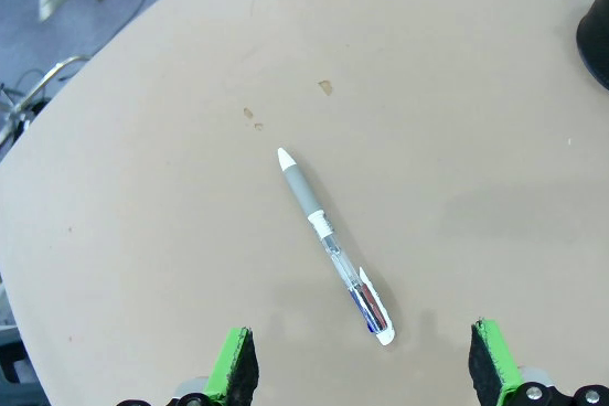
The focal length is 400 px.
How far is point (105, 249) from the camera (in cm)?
27.4
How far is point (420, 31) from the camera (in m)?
0.257
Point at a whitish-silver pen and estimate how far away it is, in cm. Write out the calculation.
Pixel: (333, 250)
Edges: (282, 148), (390, 342)
Size in pixels = √((390 − 282)² + (342 − 148)²) = 222 px
True size ≈ 13.9 cm
Depth = focal length × true size / size in pixels = 400 × 13.9 / 222 = 25.0 cm
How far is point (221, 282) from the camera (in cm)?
25.7
